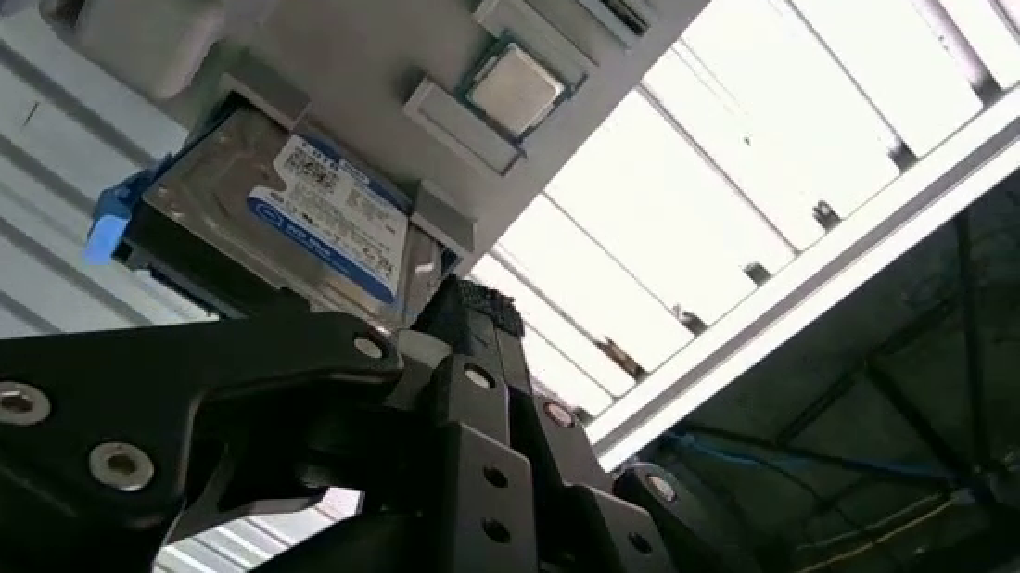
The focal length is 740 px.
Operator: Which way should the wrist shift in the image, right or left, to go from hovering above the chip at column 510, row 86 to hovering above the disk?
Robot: Left
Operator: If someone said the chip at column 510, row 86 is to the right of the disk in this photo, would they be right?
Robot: Yes
